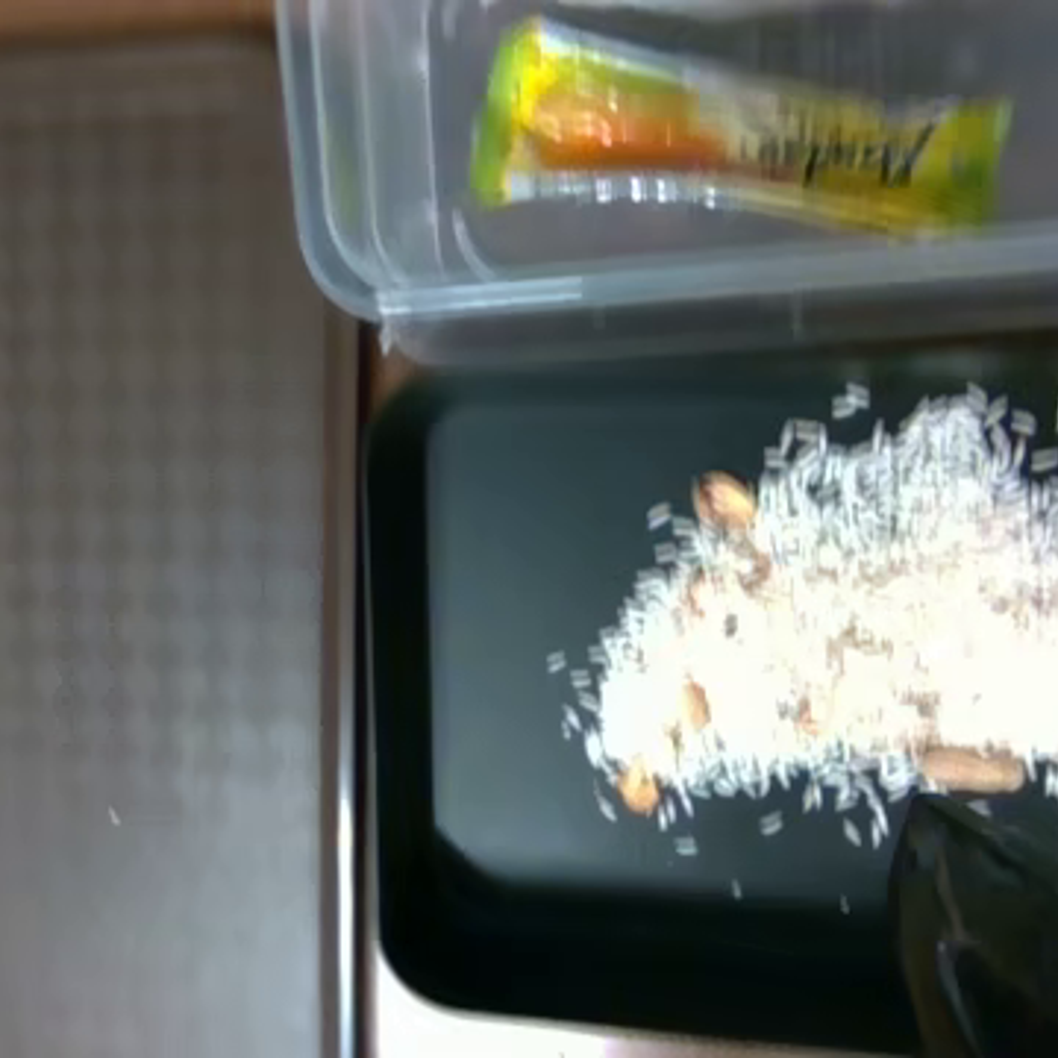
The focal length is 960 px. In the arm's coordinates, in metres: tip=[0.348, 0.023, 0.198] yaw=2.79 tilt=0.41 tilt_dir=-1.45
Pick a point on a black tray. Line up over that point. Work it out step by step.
Black tray: at (551, 915)
Where the gripper would land: (541, 594)
Gap right in the image ≈ 0.004 m
Gap up in the image ≈ -0.105 m
Image right, in the arm's axes = (cos(yaw), sin(yaw)) = (cos(2.79), sin(2.79)) = (-0.939, 0.344)
Image up, in the arm's axes = (-sin(yaw), cos(yaw)) = (-0.344, -0.939)
Move = gap right × image right + gap up × image up = 0.004 × (-0.939, 0.344) + (-0.105) × (-0.344, -0.939) = (0.032, 0.100) m
Target = tip + move = (0.348, 0.023) + (0.032, 0.100) = (0.380, 0.123) m
Distance to move = √(0.032² + 0.100²) = 0.105 m
Lined up before moving (within 0.02 m)? 0.105 ≥ 0.02, so no
